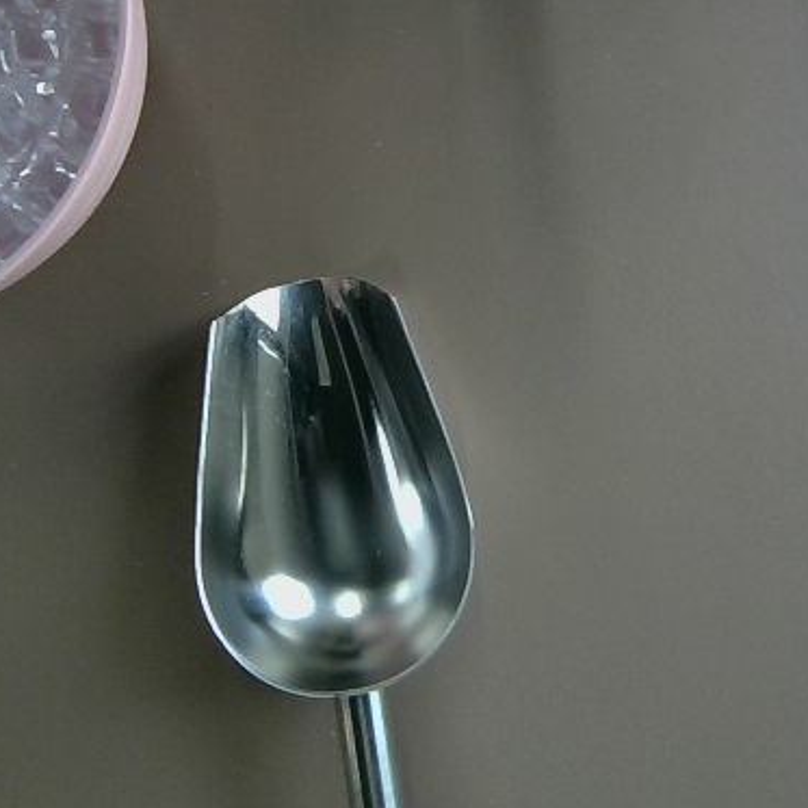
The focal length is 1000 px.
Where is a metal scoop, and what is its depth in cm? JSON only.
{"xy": [334, 518], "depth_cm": 36.4}
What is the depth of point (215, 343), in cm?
36.8
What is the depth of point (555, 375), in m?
0.39
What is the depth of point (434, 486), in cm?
36.2
